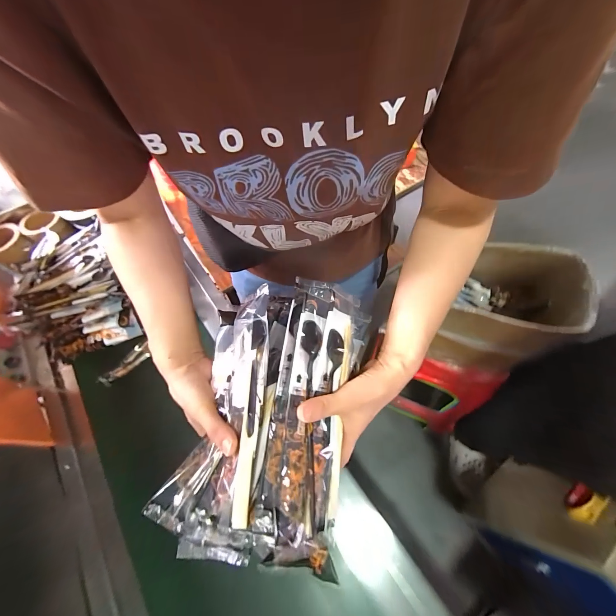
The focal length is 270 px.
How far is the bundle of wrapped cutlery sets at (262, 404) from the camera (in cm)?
28.9
